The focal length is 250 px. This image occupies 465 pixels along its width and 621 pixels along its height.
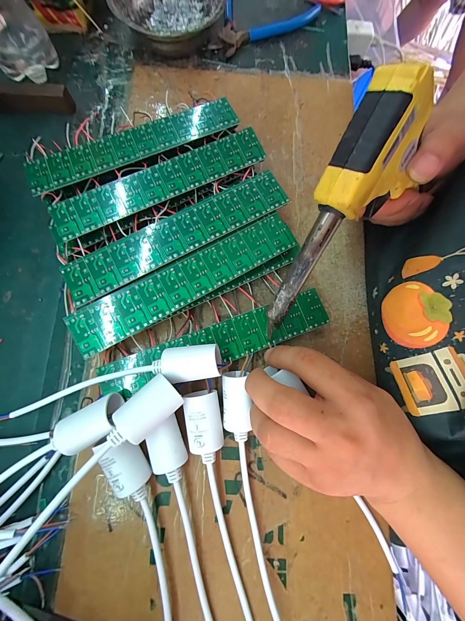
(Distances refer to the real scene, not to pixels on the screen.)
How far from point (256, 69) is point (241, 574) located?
51.0 centimetres

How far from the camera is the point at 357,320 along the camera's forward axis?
0.246 meters

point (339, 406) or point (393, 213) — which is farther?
point (393, 213)

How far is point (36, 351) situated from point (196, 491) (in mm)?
188

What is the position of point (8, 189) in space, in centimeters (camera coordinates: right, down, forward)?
(-23.5, -12.6, 26.7)

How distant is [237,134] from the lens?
24.6 centimetres

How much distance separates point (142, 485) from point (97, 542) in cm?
6.5

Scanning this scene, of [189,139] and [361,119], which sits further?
[189,139]

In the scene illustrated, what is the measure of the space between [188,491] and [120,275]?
0.186 m

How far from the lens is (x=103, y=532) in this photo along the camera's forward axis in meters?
0.201

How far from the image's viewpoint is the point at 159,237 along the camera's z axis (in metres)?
0.219

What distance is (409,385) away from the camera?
198 millimetres

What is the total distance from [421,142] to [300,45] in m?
0.266

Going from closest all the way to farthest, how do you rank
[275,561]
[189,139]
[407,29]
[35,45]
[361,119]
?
1. [361,119]
2. [275,561]
3. [189,139]
4. [35,45]
5. [407,29]

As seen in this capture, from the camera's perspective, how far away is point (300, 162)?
0.282m

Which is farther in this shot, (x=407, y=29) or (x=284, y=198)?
(x=407, y=29)

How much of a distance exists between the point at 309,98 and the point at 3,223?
0.366m

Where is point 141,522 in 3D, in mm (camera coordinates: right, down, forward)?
(-73, 171, 205)

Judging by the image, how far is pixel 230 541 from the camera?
203mm

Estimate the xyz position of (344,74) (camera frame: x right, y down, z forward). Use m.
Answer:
(0.138, -0.290, 0.314)

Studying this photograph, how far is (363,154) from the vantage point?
15.0cm

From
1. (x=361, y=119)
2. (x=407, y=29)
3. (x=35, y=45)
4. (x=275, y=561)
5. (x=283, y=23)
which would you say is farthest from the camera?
(x=407, y=29)

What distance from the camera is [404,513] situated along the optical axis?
0.565 ft
